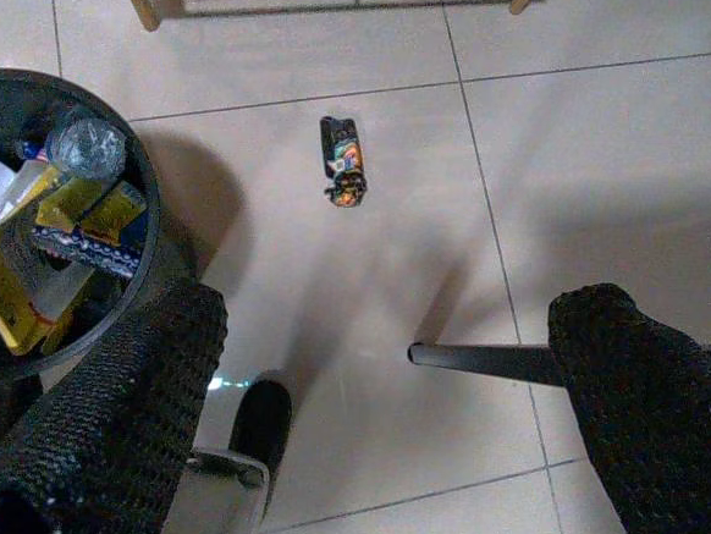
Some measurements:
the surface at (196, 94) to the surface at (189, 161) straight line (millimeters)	100
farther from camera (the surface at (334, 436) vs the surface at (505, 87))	surface at (505, 87)
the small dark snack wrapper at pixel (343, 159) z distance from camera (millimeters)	676
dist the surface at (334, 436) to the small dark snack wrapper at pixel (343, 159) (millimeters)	369
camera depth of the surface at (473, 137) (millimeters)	730
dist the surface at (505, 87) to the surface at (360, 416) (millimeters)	527
